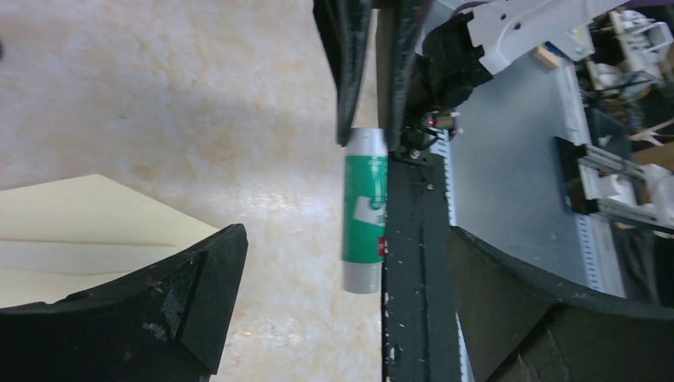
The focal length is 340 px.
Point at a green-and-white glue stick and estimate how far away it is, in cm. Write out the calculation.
Location: (366, 147)
Opposite edges: (361, 293), (367, 128)
Span in pixels = sqrt((367 - 361)^2 + (293 - 128)^2) = 165 px
Physical span ≈ 7.3 cm
Depth = focal length * physical span / span in pixels = 340 * 7.3 / 165 = 15.0 cm
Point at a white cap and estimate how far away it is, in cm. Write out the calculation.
Location: (361, 274)
Opposite edges: (342, 277), (381, 277)
Span in pixels = 381 - 342 = 39 px
Physical span ≈ 1.7 cm
Depth = focal length * physical span / span in pixels = 340 * 1.7 / 39 = 14.8 cm
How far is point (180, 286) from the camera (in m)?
0.091
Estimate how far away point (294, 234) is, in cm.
38.7
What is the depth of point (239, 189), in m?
0.369
